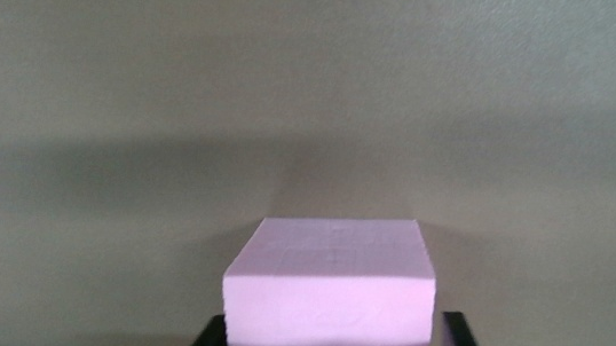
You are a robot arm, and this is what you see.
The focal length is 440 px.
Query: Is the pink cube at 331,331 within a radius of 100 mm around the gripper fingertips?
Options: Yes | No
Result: Yes
